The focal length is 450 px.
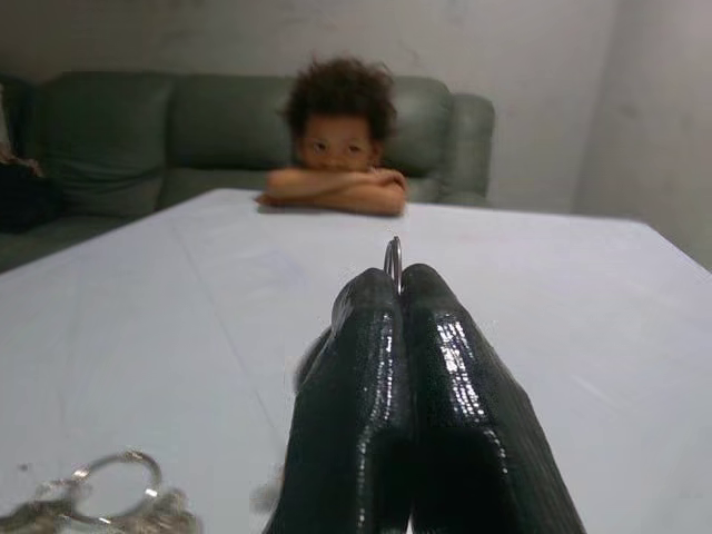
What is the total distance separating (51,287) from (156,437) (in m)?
0.267

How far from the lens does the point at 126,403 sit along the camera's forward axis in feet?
0.943

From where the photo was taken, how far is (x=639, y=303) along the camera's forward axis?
0.467 meters

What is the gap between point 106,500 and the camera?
22.0 cm

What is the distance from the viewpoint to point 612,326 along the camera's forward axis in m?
0.416

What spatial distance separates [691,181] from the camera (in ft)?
3.115

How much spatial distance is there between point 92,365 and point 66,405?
4.4cm

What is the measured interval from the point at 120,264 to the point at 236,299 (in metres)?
0.165

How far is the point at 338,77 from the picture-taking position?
802 mm

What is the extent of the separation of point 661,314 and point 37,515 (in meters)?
0.509

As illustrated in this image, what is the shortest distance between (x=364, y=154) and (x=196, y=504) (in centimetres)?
66.8

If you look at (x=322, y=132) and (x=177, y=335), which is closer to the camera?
(x=177, y=335)

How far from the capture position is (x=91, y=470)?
23.6 cm

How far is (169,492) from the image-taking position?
0.225 m

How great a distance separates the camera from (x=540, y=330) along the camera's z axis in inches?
15.87

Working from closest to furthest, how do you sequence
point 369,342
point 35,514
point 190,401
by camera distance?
1. point 369,342
2. point 35,514
3. point 190,401

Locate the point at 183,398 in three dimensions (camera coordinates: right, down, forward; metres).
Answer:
(-0.113, 0.092, 0.295)

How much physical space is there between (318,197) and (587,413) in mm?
583

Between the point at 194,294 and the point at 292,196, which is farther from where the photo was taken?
the point at 292,196

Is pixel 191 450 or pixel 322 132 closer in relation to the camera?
pixel 191 450

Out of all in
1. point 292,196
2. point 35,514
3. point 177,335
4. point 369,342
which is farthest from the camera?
point 292,196

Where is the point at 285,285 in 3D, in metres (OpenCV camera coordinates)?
(-0.073, 0.029, 0.468)

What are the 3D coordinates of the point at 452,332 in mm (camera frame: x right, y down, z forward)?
(15, 11, 69)
